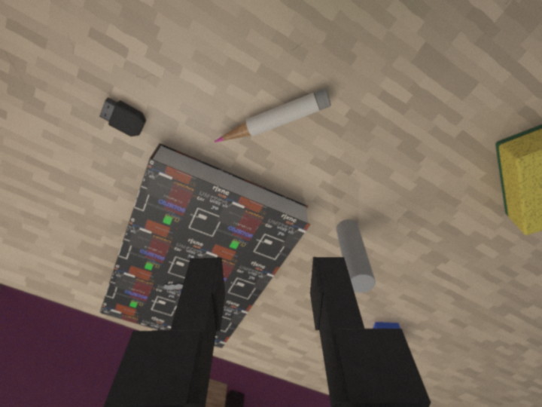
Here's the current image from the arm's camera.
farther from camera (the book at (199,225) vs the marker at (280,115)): The book.
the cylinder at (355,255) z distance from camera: 34.2 centimetres.
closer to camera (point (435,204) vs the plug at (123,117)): The plug at (123,117).
